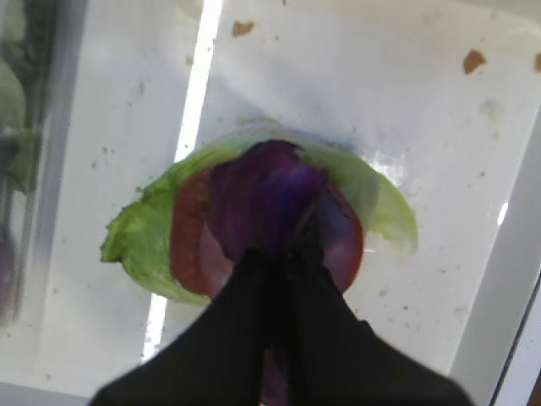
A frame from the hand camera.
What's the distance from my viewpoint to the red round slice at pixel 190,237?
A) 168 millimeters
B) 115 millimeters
A

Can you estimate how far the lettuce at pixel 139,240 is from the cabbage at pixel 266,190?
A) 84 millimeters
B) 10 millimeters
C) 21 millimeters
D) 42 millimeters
A

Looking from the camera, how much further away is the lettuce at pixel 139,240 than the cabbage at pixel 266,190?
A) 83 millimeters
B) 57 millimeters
B

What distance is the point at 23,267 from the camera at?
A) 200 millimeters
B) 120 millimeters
A

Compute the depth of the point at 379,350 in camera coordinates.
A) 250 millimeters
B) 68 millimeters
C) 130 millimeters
B

